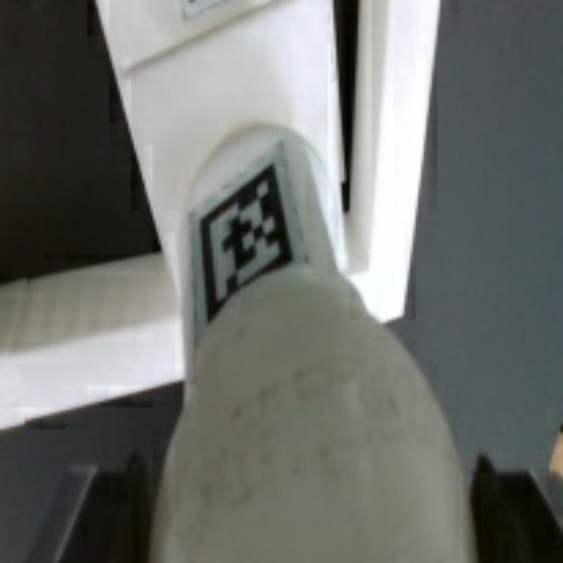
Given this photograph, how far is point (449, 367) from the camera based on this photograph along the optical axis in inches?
10.81

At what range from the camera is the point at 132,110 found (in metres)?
0.156

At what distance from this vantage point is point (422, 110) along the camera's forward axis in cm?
17.5

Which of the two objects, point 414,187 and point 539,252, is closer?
point 414,187

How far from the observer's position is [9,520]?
0.247m

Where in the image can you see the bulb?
(293,408)

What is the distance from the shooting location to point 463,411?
295 millimetres

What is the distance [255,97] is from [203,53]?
2.0 cm

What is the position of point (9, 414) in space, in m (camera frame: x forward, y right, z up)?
(0.181, -0.112, -0.031)

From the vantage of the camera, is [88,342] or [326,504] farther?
[88,342]

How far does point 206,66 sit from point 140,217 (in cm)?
6.4

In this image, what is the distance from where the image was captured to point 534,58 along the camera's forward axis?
0.212m

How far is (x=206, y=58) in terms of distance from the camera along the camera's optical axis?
0.152 metres

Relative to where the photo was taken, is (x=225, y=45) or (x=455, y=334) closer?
(x=225, y=45)

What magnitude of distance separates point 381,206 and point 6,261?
0.539 ft

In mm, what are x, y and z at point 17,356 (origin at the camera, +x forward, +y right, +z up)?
(175, -105, -17)

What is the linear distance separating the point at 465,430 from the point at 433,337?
6.8cm

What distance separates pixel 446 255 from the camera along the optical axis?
0.242 m
